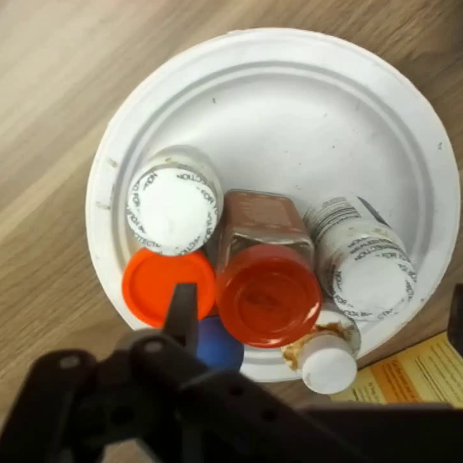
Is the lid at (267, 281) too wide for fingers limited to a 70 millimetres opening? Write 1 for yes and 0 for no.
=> 0
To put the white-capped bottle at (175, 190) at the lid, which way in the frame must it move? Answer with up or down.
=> down
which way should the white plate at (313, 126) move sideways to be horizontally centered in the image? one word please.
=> left
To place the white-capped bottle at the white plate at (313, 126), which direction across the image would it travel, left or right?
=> right
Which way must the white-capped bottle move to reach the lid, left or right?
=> right
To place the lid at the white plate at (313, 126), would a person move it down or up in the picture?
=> up
